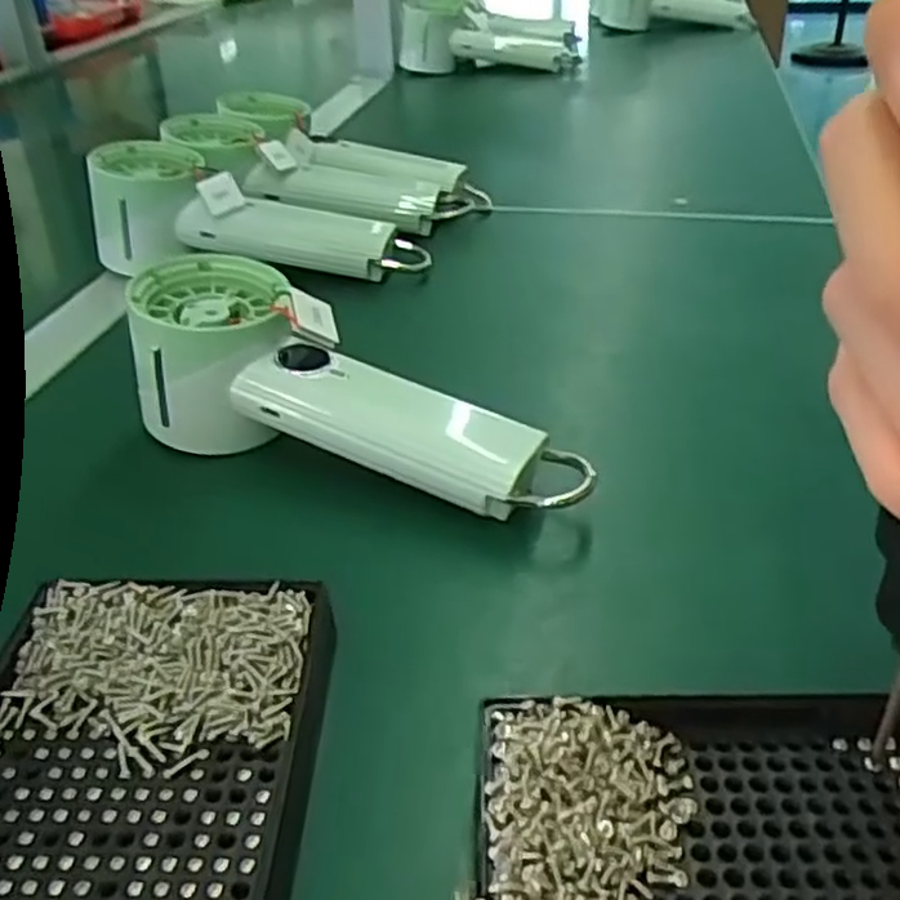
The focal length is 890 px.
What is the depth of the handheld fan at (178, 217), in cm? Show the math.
Endpoints: (96, 247), (429, 253)
Physical size: about 19.6 cm
Size in the image = sqrt((429 - 96)^2 + (253 - 247)^2) = 333 px
Distance from the camera = focal length * physical size / size in the image = 890 * 19.6 / 333 = 52.4 cm
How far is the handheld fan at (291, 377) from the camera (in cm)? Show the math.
Endpoints: (133, 365), (589, 463)
Physical size: about 18.4 cm
Size in the image = sqrt((589 - 133)^2 + (463 - 365)^2) = 466 px
Distance from the camera = focal length * physical size / size in the image = 890 * 18.4 / 466 = 35.1 cm
